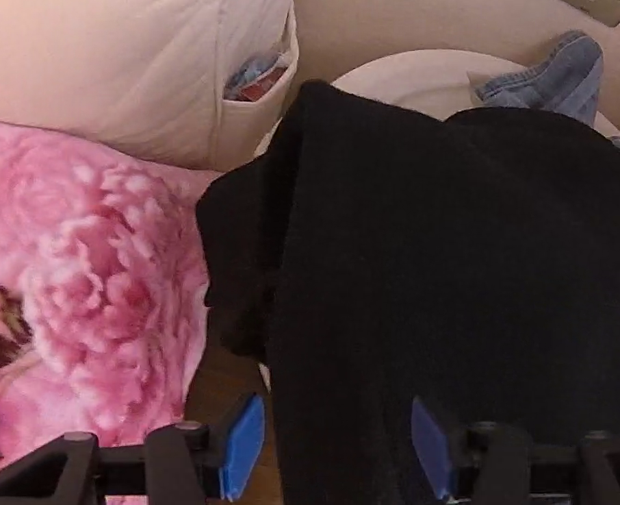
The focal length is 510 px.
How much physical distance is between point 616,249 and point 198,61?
1.122 feet

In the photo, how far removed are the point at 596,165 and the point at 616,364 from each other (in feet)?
0.511

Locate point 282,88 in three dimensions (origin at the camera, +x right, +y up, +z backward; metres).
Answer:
(-0.028, 0.157, -0.474)

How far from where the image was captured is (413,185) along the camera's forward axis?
0.261 metres

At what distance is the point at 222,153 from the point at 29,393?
0.942 feet

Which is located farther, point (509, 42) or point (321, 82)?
point (509, 42)

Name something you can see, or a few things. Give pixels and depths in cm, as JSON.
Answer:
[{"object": "white tub", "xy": [404, 73], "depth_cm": 47.0}]

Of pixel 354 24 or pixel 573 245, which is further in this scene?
pixel 354 24

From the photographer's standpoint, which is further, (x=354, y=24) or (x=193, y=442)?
(x=354, y=24)

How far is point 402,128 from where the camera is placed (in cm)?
27.4

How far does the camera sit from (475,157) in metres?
0.289

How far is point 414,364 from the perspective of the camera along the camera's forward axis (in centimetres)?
22.9

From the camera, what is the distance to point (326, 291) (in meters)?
0.234

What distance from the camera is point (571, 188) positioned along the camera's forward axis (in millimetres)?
324

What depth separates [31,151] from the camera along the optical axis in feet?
1.242

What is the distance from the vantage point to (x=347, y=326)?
0.230 m

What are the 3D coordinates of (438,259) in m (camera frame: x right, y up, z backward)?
(0.064, -0.003, -0.250)

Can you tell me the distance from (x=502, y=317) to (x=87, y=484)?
221mm
